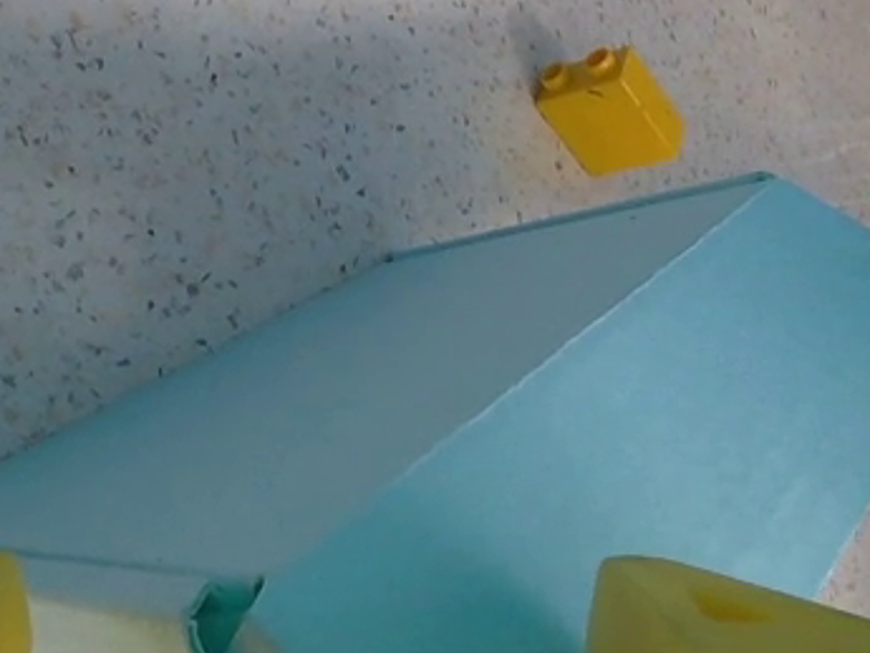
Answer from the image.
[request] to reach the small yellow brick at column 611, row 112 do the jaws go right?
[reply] Yes
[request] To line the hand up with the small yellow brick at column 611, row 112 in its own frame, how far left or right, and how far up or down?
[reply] Right by 9.5cm / down by 3.1cm
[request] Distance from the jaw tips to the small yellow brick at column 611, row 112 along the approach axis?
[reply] Roughly 23.0cm
